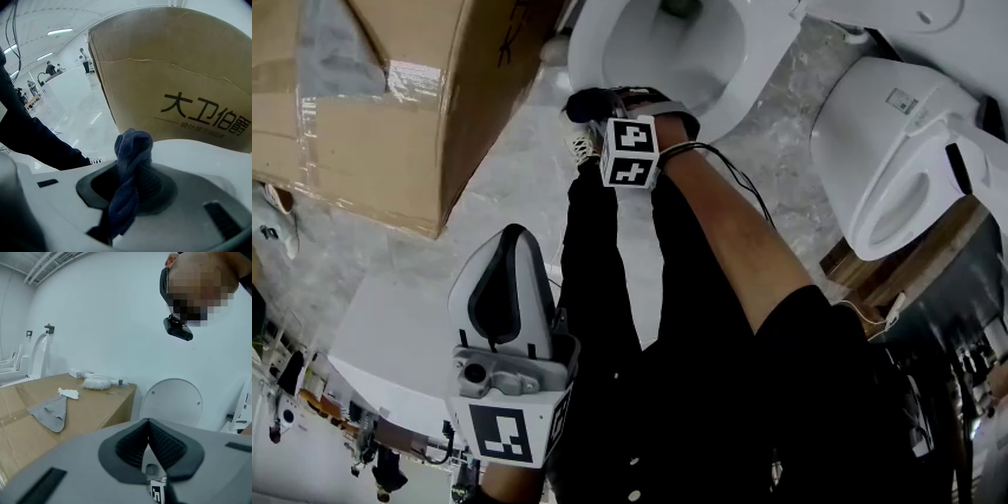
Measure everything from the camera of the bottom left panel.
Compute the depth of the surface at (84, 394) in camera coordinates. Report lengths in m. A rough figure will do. I'd estimate 0.47 metres.
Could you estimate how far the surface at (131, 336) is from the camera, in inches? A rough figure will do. Depth: 26 inches.
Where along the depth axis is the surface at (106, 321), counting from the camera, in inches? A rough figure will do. It's roughly 28 inches from the lens.
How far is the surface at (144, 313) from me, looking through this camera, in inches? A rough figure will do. 23 inches.
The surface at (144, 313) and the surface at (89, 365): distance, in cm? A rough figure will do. ~67 centimetres
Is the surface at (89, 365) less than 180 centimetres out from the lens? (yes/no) yes
